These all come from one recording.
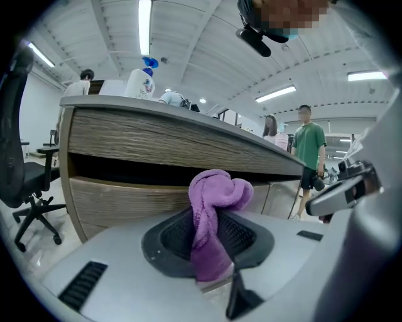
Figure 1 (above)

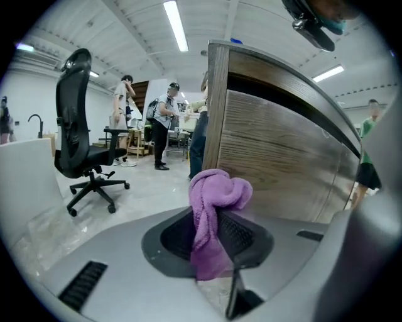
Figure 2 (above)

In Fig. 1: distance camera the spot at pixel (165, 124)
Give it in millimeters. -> 96 mm
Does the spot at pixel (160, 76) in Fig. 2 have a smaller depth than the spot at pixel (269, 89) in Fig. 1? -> nope
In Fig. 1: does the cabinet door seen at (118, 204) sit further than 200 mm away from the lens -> nope
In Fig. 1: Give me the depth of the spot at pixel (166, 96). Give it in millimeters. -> 831 mm
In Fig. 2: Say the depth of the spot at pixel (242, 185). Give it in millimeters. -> 98 mm
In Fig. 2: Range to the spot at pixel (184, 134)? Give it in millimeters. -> 2480 mm
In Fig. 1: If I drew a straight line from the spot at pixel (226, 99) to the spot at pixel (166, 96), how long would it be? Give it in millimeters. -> 2985 mm
